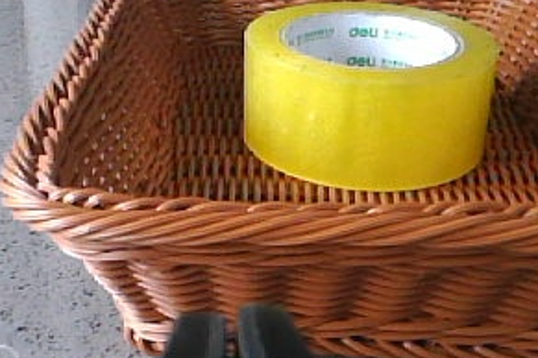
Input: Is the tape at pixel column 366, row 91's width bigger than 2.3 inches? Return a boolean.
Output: true
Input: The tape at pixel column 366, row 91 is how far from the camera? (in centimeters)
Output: 36.2 centimeters
